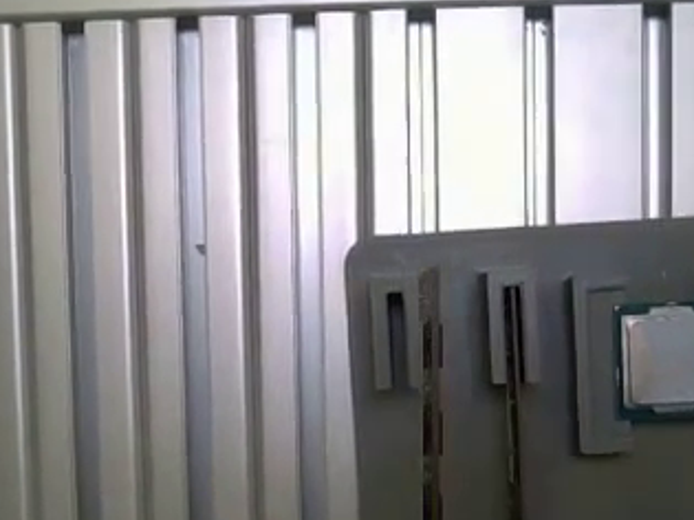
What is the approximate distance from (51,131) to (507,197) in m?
0.156

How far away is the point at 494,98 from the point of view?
295 mm

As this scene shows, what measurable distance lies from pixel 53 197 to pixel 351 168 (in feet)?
0.335

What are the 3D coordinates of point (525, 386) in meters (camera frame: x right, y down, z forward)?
(0.059, 0.042, 0.282)

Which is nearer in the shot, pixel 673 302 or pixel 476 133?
pixel 673 302

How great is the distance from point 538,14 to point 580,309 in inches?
3.95

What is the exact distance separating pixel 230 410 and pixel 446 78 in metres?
0.133

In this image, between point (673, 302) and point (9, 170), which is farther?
point (9, 170)

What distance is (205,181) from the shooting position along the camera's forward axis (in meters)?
0.300

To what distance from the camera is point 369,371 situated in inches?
11.32

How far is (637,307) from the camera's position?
0.271 metres

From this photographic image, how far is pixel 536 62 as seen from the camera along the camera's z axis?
29.7cm

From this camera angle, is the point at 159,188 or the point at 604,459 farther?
the point at 159,188

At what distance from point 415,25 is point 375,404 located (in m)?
0.127

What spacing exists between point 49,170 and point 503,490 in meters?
0.188

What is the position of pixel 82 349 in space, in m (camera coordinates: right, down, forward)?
(-0.091, 0.031, 0.300)

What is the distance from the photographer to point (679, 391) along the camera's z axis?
0.880 ft

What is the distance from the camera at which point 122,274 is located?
0.985 ft

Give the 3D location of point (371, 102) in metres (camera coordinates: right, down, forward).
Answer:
(0.008, -0.052, 0.298)

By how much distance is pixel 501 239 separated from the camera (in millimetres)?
286

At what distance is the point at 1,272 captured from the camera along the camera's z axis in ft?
0.995
